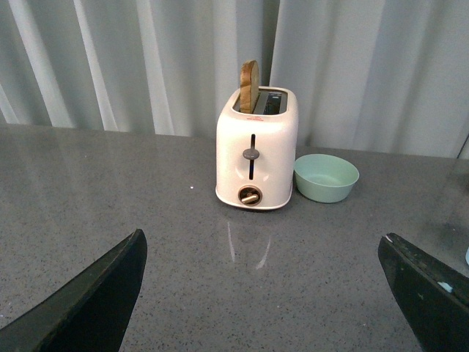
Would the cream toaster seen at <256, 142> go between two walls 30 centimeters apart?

yes

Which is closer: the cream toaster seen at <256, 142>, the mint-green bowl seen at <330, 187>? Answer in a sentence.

Between the cream toaster seen at <256, 142> and the mint-green bowl seen at <330, 187>, the one more in the foreground is the cream toaster.

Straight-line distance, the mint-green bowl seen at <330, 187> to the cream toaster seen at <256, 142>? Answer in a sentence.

The real-world distance between the mint-green bowl seen at <330, 187> and the cream toaster seen at <256, 142> is approximately 161 millimeters.

